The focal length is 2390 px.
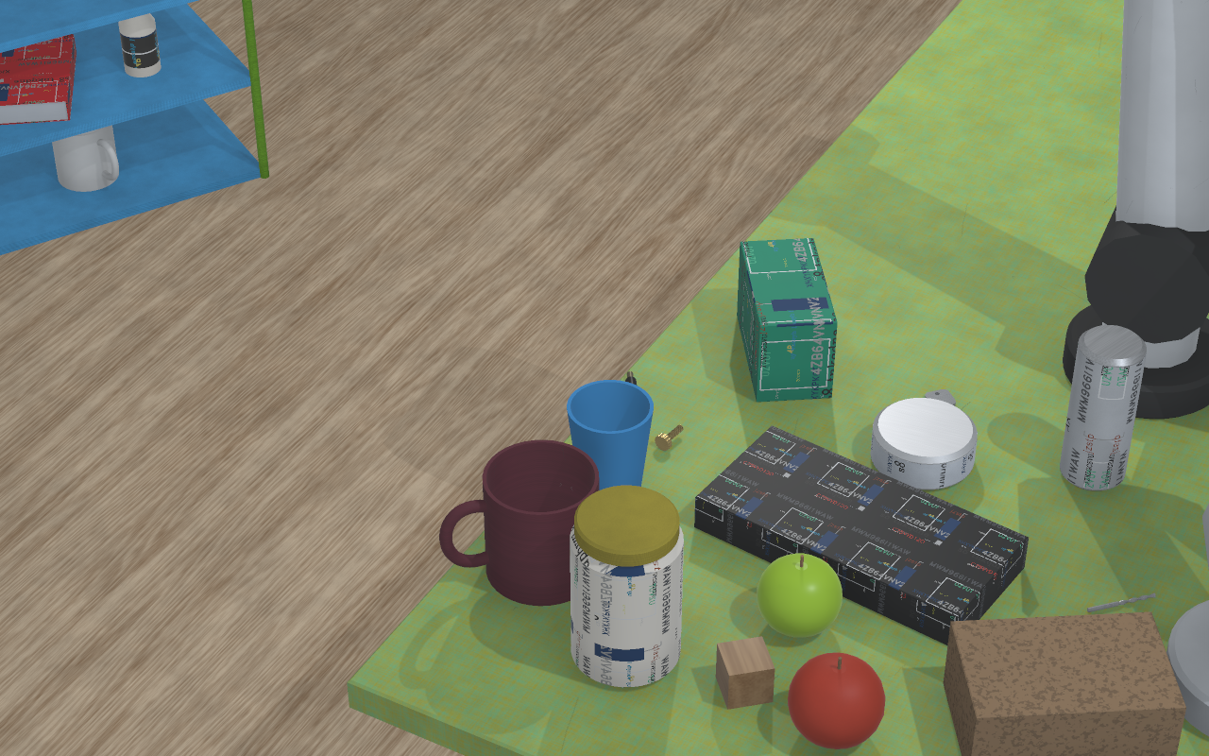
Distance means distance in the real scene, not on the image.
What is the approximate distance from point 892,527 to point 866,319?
0.320 metres

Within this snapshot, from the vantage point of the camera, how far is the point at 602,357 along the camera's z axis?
3.154 meters

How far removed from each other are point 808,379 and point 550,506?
27.4cm

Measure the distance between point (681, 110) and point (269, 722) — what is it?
1384 millimetres

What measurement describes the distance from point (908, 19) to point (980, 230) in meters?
1.711

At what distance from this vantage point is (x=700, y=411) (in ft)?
6.611

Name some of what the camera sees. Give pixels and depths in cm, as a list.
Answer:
- can (1102, 407): 187.7 cm
- bolt (666, 439): 196.5 cm

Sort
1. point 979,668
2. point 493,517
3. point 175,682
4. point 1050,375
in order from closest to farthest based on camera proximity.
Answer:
point 979,668
point 493,517
point 1050,375
point 175,682

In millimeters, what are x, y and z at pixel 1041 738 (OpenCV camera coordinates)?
(304, 251, 1660)

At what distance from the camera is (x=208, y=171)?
3489 millimetres

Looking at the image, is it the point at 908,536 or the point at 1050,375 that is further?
the point at 1050,375

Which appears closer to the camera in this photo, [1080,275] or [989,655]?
[989,655]

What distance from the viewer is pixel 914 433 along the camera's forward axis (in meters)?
1.936

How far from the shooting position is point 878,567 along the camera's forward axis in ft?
5.941

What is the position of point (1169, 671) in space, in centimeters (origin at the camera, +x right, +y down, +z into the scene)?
(39.8, 20.6, 167.8)

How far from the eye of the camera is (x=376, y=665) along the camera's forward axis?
1773mm

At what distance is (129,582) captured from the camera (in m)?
2.806

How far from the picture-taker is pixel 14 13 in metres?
3.229
